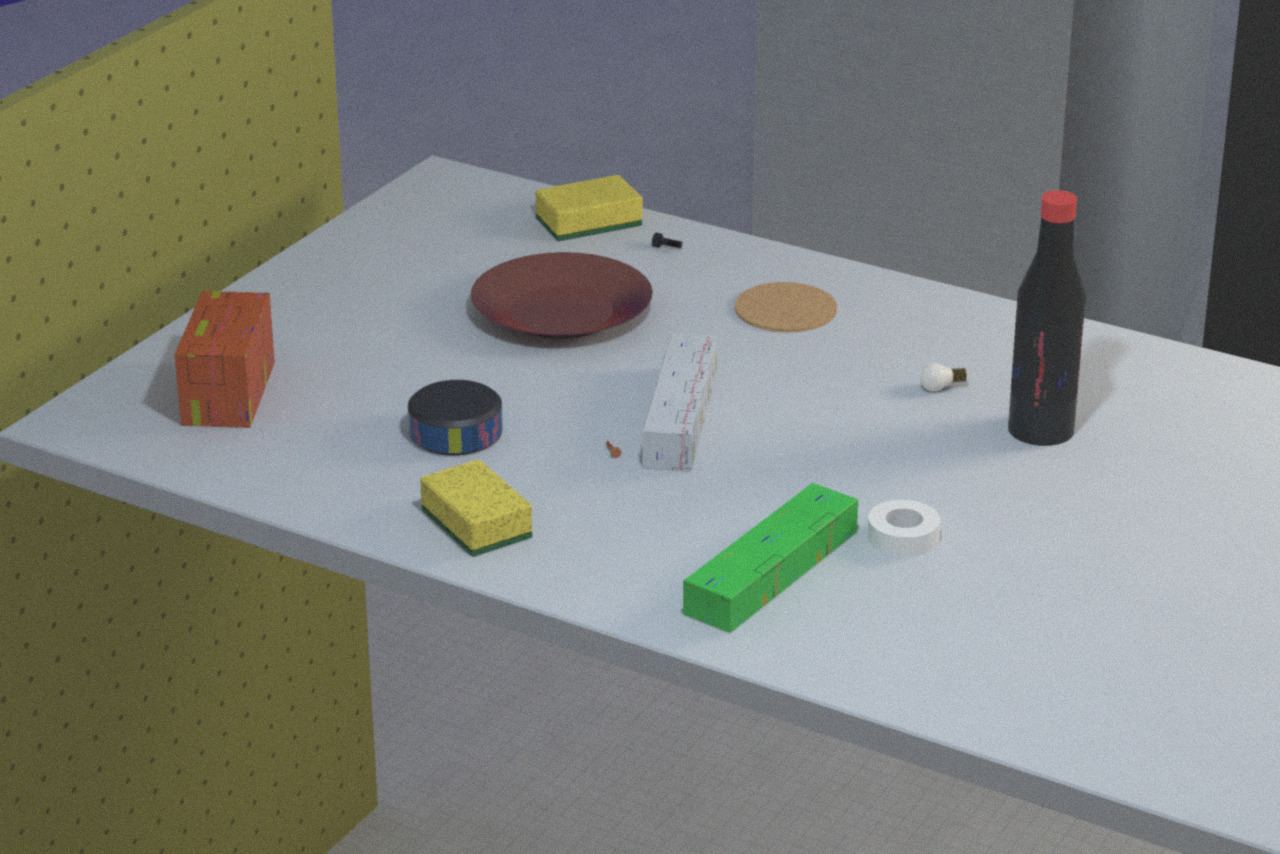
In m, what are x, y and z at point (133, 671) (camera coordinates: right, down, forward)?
(-0.548, 0.265, 3.099)

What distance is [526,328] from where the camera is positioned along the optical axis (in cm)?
275.0

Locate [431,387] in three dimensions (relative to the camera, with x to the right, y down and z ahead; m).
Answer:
(-0.188, -0.036, 2.588)

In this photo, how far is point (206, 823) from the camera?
3.304m

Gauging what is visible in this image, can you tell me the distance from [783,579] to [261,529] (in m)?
0.458

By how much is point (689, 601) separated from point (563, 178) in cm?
303.9

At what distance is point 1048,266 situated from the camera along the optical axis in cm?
249.1

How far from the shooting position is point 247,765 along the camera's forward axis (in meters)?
3.350

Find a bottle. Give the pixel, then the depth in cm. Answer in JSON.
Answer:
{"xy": [1048, 332], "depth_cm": 250.8}

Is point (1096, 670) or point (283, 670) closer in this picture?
point (1096, 670)

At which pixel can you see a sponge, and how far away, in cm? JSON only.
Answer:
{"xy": [476, 507], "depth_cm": 241.0}

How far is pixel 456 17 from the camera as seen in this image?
235.63 inches

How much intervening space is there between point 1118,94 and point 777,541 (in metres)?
1.959

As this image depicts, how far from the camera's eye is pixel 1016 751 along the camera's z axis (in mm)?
2166

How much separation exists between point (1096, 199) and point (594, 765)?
3.781 ft

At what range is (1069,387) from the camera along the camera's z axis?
2.542 meters

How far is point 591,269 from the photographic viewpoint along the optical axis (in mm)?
2839

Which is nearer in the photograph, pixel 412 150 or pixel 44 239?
pixel 44 239

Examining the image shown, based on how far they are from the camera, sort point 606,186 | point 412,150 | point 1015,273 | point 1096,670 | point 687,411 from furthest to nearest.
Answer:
point 412,150 > point 1015,273 > point 606,186 > point 687,411 > point 1096,670
